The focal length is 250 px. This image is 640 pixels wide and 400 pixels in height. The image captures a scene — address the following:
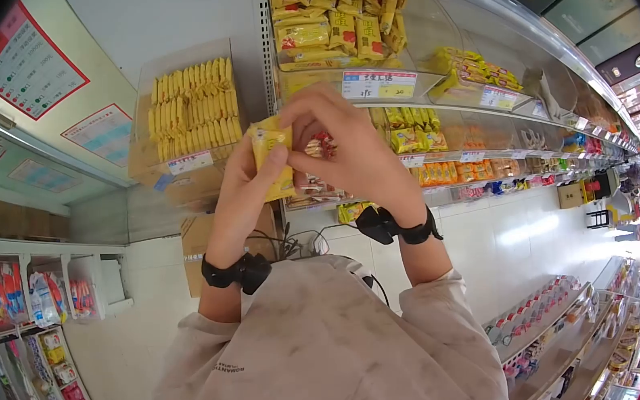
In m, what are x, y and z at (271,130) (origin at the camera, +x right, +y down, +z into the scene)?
(-0.049, -0.071, 0.242)

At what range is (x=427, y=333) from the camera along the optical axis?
0.273 meters

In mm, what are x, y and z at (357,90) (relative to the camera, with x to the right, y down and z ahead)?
(47, -141, 293)

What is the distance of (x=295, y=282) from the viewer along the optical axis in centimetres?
43.9

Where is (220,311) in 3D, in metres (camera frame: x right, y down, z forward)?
(-0.156, 0.170, 0.334)

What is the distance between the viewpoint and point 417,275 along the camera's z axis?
35.8cm

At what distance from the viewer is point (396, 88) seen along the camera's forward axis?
300 mm

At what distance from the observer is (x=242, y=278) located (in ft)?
1.058

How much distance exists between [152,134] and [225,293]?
1.410 feet

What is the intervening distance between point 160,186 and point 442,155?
0.900 meters

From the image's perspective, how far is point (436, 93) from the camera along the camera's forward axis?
37.3cm

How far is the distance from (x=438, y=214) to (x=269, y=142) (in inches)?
66.12

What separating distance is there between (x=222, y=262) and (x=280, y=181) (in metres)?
0.130

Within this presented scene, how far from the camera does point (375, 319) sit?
1.001 ft

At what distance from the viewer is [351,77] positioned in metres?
0.278

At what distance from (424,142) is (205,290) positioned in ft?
2.042

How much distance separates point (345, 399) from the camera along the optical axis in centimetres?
16.9

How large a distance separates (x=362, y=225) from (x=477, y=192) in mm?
1307
